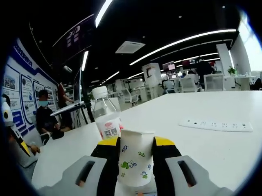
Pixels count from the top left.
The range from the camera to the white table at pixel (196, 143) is sixteen centimetres.
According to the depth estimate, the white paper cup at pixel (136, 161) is eight centimetres from the camera.
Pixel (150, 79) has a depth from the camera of three hundred twenty-eight centimetres.
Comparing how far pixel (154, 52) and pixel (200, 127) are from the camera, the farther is pixel (154, 52).
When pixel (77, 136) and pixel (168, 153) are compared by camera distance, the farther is pixel (77, 136).
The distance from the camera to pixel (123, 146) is nine centimetres.
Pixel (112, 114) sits sixteen centimetres from the camera.
